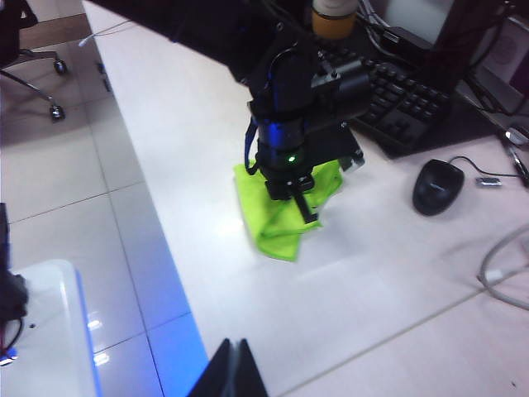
In gripper-forward terms, how far away is the lime-green rag seen at 274,221 from the tips? approximately 34 cm
How far must I translate sideways so my jaws align with the lime-green rag seen at 274,221? right 1 cm
